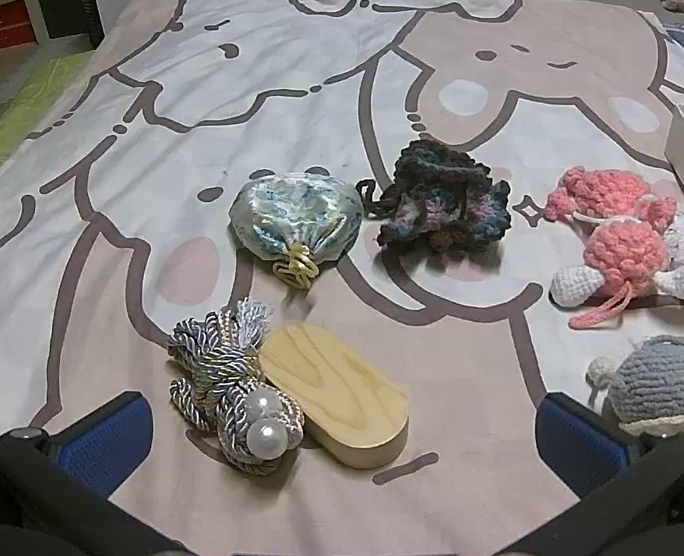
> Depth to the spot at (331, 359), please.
Maybe 29.7 cm.
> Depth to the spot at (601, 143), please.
Maybe 46.2 cm.
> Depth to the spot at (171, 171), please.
Maybe 44.4 cm.
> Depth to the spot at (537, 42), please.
Maybe 59.1 cm.
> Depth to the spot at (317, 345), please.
Maybe 30.5 cm.
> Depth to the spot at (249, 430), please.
Maybe 24.9 cm.
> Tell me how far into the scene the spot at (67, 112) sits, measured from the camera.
51.8 cm, roughly.
